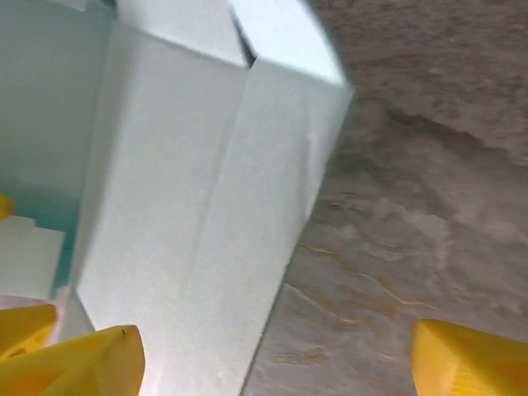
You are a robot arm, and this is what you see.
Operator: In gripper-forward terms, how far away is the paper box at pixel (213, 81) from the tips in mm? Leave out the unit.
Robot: 93
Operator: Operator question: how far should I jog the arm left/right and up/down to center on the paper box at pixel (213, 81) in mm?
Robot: 25 left, 48 up
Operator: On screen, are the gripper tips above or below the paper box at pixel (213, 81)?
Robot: below
